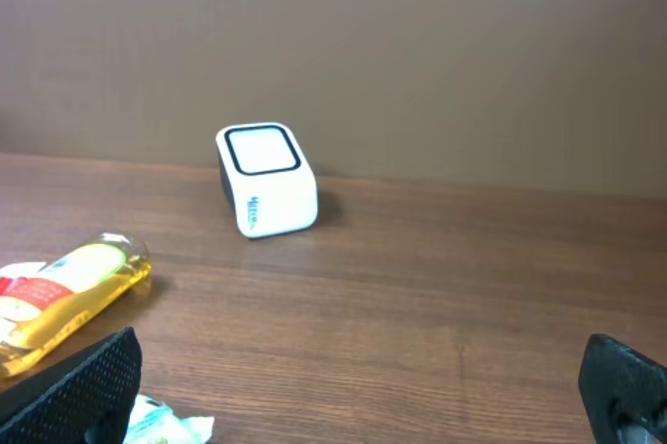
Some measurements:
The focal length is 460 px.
Is the bottle at pixel 21,322 on the left or right of the gripper as seen in the photo? Answer: left
What distance along the pointing axis separates the jaws from the bottle at pixel 21,322, in inches? Leave out the unit. Answer: 6
